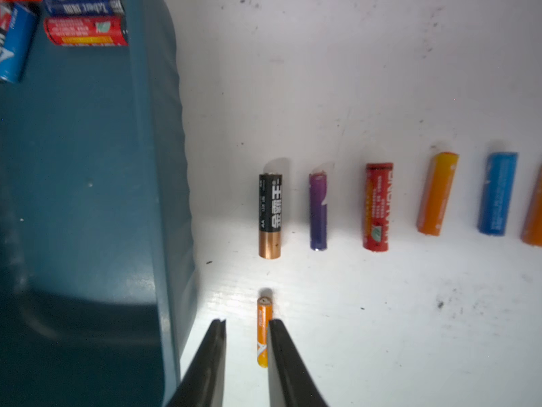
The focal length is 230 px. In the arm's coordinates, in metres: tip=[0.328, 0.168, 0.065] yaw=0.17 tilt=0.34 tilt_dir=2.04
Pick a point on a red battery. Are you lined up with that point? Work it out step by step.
Red battery: at (379, 171)
Going straight down, the gripper lands at: (251, 272)
Offset right in the image ≈ 0.069 m
Offset up in the image ≈ 0.061 m
Image right, in the arm's axes = (cos(yaw), sin(yaw)) = (cos(0.17), sin(0.17)) = (0.986, 0.169)
Image up, in the arm's axes = (-sin(yaw), cos(yaw)) = (-0.169, 0.986)
Move = offset right × image right + offset up × image up = 0.069 × (0.986, 0.169) + 0.061 × (-0.169, 0.986) = (0.058, 0.072) m
Goal = tip + move = (0.328, 0.168) + (0.058, 0.072) = (0.386, 0.240) m
Length of the move = √(0.058² + 0.072²) = 0.092 m
Lined up (within 0.02 m)? 0.092 ≥ 0.02, so no
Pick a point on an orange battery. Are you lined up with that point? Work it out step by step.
Orange battery: at (442, 168)
Going straight down, the gripper lands at: (251, 272)
Offset right in the image ≈ 0.102 m
Offset up in the image ≈ 0.064 m
Image right, in the arm's axes = (cos(yaw), sin(yaw)) = (cos(0.17), sin(0.17)) = (0.986, 0.169)
Image up, in the arm's axes = (-sin(yaw), cos(yaw)) = (-0.169, 0.986)
Move = offset right × image right + offset up × image up = 0.102 × (0.986, 0.169) + 0.064 × (-0.169, 0.986) = (0.090, 0.080) m
Goal = tip + move = (0.328, 0.168) + (0.090, 0.080) = (0.418, 0.248) m
Length of the move = √(0.090² + 0.080²) = 0.120 m
Lined up (within 0.02 m)? 0.120 ≥ 0.02, so no
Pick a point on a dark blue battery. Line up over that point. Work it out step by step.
Dark blue battery: at (501, 163)
Going straight down, the gripper lands at: (251, 272)
Offset right in the image ≈ 0.131 m
Offset up in the image ≈ 0.066 m
Image right, in the arm's axes = (cos(yaw), sin(yaw)) = (cos(0.17), sin(0.17)) = (0.986, 0.169)
Image up, in the arm's axes = (-sin(yaw), cos(yaw)) = (-0.169, 0.986)
Move = offset right × image right + offset up × image up = 0.131 × (0.986, 0.169) + 0.066 × (-0.169, 0.986) = (0.118, 0.087) m
Goal = tip + move = (0.328, 0.168) + (0.118, 0.087) = (0.446, 0.255) m
Length of the move = √(0.118² + 0.087²) = 0.147 m
Already lined up (within 0.02 m)? 0.147 ≥ 0.02, so no
